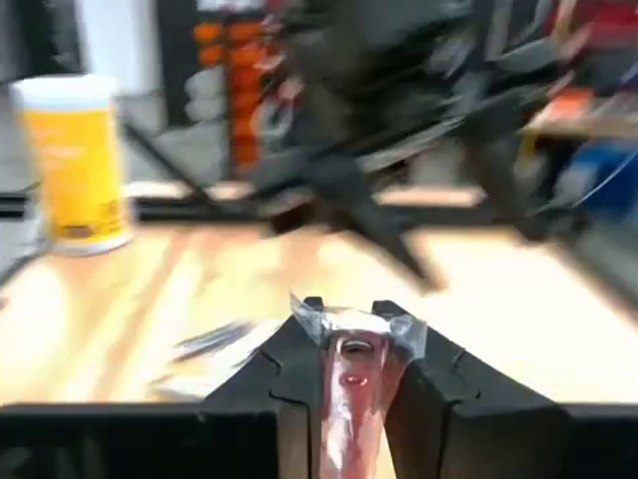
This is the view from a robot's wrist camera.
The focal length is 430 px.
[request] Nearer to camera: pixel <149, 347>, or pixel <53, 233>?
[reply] pixel <149, 347>
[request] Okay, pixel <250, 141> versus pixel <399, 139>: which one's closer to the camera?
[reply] pixel <399, 139>
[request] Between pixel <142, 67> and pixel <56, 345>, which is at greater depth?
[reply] pixel <142, 67>
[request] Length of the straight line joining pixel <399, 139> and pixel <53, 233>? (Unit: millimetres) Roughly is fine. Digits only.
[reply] 498
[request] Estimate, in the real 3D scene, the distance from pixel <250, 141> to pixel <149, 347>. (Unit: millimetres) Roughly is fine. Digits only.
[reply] 2365
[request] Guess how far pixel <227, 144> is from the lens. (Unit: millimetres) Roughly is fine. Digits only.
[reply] 2635
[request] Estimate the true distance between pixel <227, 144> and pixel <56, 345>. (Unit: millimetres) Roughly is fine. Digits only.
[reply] 2366
